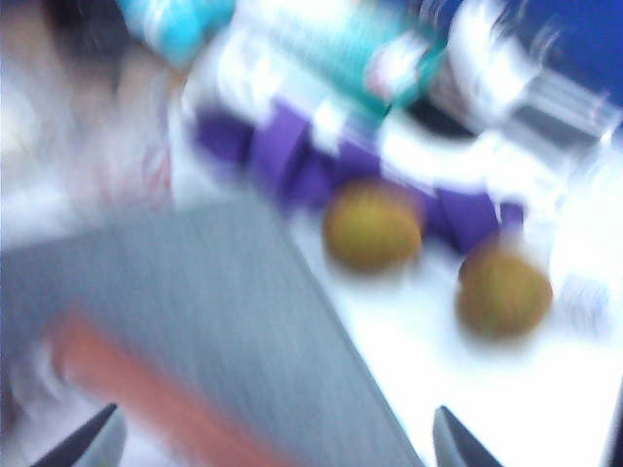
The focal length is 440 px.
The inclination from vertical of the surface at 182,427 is 88 degrees.
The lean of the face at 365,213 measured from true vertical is 68 degrees.
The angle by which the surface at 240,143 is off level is 47 degrees.
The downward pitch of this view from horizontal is 48 degrees.
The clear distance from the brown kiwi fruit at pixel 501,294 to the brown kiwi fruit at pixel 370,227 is 4 centimeters.
